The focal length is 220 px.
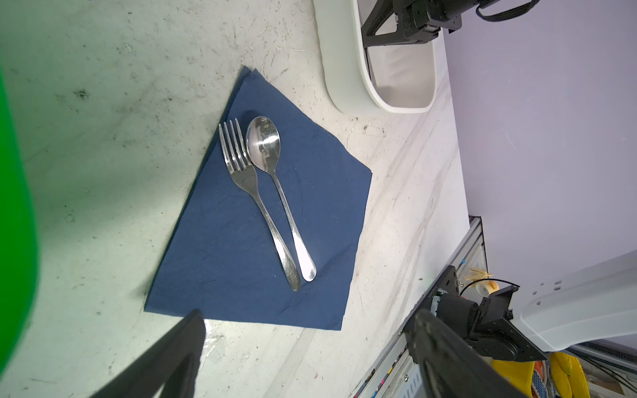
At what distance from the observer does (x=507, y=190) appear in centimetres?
54.7

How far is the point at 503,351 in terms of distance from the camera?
0.306 m

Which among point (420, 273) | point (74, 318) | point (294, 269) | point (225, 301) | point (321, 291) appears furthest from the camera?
point (420, 273)

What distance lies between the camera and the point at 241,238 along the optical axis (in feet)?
0.654

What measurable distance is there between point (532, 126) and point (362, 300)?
0.509 m

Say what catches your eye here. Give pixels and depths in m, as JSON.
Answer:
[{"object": "paper napkin", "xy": [224, 247], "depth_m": 0.190}, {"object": "marble table", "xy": [120, 103], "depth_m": 0.152}, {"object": "fork", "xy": [259, 204], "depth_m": 0.208}, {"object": "spoon", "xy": [283, 202], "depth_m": 0.225}]

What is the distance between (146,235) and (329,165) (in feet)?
0.602

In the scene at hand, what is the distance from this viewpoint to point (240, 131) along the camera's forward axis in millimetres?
193

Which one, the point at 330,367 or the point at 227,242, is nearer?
the point at 227,242

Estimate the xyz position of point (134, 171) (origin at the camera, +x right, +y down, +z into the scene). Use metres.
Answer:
(-0.124, -0.016, 0.156)

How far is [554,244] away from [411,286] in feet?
1.379

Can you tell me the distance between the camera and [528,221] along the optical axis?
54.1cm

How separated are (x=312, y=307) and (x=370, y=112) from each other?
212mm

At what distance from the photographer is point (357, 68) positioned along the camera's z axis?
0.220m

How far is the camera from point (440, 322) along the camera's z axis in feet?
0.274

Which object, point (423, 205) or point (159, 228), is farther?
point (423, 205)

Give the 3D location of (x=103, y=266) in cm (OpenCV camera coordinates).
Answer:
(-13.6, 4.3, 14.5)

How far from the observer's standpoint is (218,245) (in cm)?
18.7
